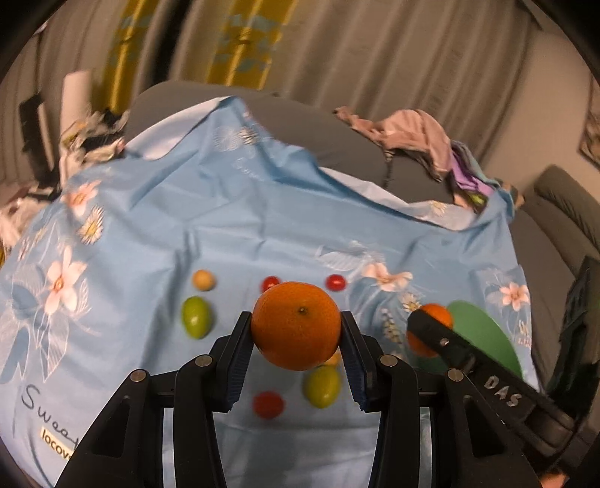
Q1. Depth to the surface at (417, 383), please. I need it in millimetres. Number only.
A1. 62

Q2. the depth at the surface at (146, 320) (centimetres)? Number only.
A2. 18.4

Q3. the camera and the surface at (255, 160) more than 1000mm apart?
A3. No.

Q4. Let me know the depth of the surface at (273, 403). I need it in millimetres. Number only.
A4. 178

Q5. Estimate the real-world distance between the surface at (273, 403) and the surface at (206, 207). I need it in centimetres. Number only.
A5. 32.8

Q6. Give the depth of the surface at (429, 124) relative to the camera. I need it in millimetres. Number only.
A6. 540

